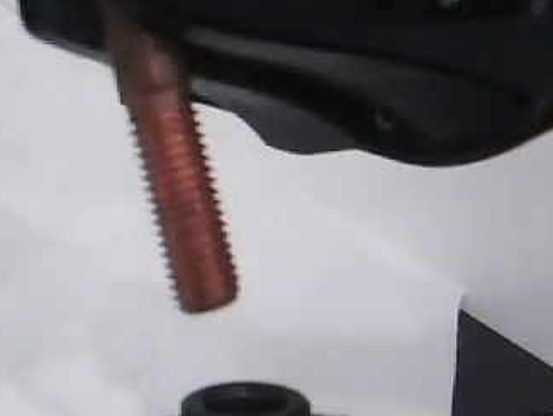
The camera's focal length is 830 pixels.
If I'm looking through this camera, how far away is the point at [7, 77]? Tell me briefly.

Its depth is about 665 mm.

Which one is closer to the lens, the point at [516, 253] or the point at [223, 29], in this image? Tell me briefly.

Going with the point at [223, 29].

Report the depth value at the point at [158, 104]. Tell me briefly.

95 mm from the camera.

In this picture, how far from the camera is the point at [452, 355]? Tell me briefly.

658 mm, roughly.

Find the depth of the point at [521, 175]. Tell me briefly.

Roughly 665 mm.

